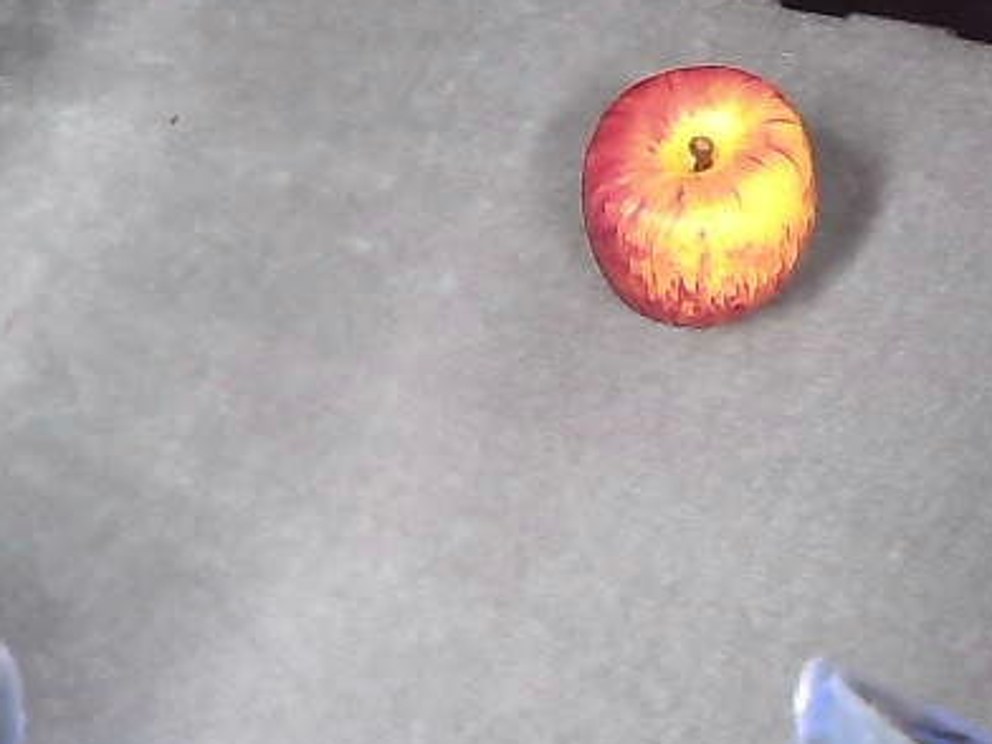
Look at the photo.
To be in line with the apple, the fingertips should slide 8 centimetres right.
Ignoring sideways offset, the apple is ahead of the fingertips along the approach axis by 23 centimetres.
